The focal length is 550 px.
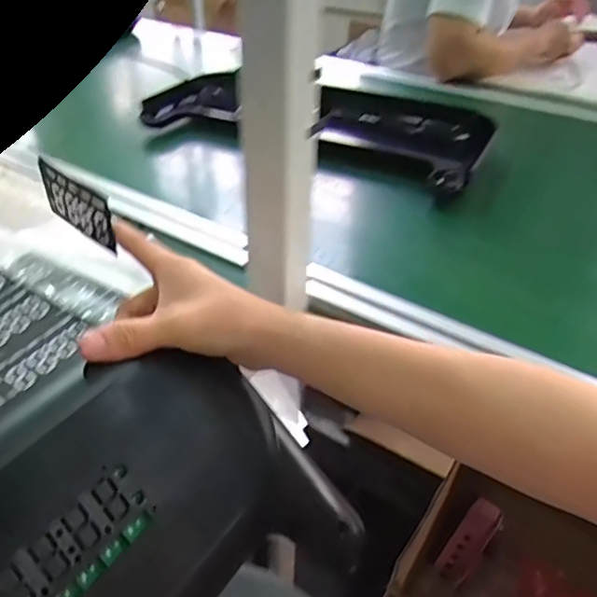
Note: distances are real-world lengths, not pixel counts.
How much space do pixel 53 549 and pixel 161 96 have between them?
2.409 ft

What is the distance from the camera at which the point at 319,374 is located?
0.347 metres

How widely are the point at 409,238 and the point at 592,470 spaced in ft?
1.356

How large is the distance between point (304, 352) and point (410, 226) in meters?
0.366

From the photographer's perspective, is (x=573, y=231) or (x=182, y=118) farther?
(x=573, y=231)

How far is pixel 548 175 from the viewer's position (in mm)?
1054

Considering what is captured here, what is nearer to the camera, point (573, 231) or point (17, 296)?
point (17, 296)

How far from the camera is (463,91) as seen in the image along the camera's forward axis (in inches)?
39.12

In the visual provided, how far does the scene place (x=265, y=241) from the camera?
0.432 m

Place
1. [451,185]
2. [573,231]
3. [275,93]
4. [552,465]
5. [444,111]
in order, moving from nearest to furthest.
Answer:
[552,465], [275,93], [451,185], [444,111], [573,231]

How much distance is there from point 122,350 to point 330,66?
0.970m

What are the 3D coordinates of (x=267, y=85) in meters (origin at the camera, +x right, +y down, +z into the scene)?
(-0.020, -0.138, 0.357)

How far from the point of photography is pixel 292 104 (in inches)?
14.38

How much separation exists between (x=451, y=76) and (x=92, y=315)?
0.861 metres

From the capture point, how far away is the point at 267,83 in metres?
0.356

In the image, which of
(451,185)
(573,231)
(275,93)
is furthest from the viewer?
(573,231)

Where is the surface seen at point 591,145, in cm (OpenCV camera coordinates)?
(50.0, -26.1, 94.3)

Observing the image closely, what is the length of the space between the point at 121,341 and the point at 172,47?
68.8 centimetres

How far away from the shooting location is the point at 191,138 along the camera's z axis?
78.0 centimetres

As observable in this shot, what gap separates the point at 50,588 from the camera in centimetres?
26.9

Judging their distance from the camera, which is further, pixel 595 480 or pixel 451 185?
pixel 451 185

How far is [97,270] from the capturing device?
0.494 m

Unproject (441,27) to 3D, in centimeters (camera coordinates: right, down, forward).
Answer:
(25.6, -48.5, 99.1)
